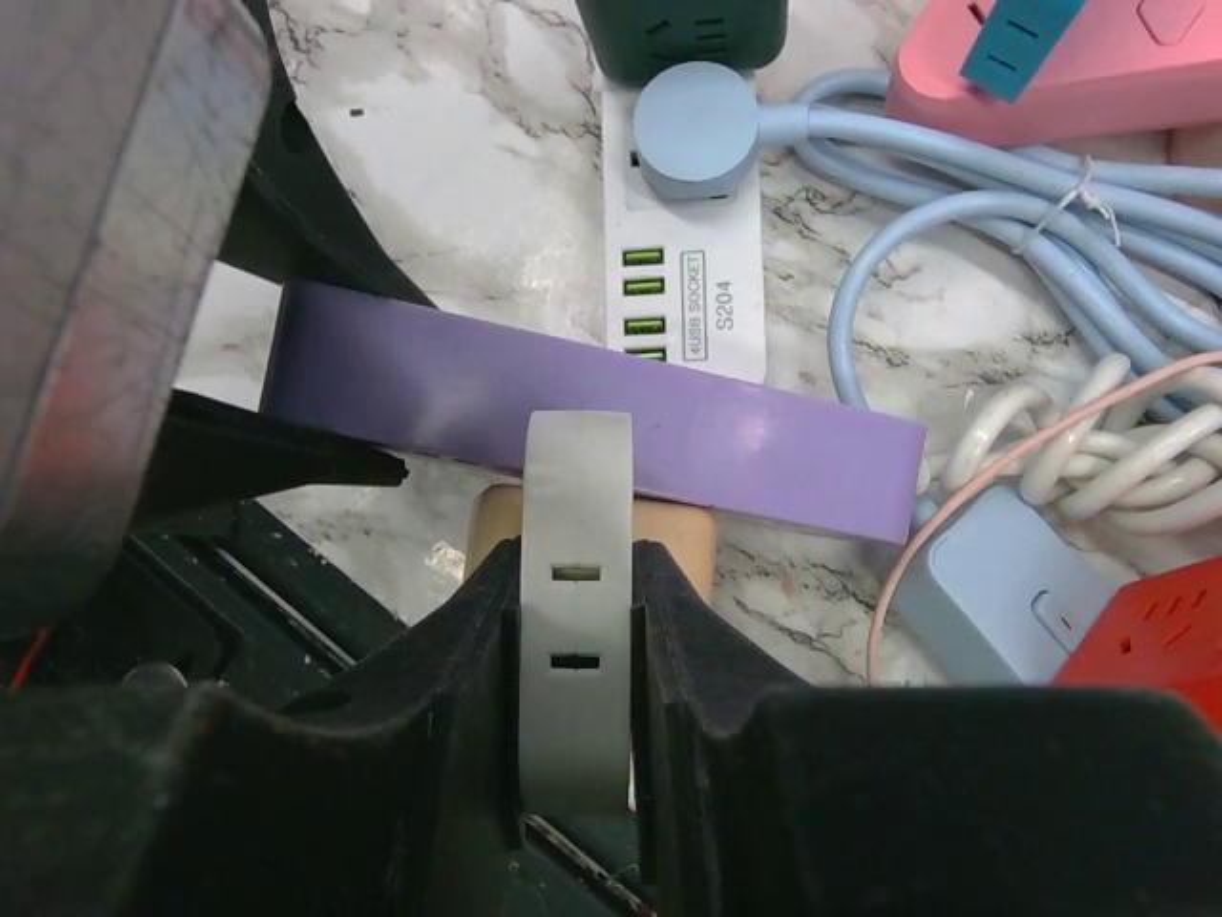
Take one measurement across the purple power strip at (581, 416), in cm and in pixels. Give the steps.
True size ≈ 14.9 cm
Edge pixels: (273, 346), (913, 493)
Size in pixels = √((913 - 273)² + (493 - 346)²) = 657 px
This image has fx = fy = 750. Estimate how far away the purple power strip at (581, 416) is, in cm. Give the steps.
Depth = focal length · true size / size in pixels = 750 · 14.9 / 657 = 17.0 cm
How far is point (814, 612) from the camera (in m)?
0.242
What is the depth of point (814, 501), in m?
0.176
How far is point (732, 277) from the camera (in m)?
0.226
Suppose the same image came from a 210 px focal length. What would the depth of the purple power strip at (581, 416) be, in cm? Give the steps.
Depth = focal length · true size / size in pixels = 210 · 14.9 / 657 = 4.8 cm
